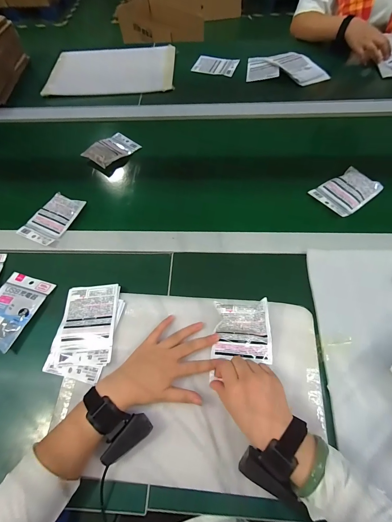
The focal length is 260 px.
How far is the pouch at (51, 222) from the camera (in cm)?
58.9
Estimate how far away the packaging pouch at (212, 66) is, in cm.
88.3
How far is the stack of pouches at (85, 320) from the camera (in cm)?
46.5
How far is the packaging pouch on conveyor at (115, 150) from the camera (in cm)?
70.4
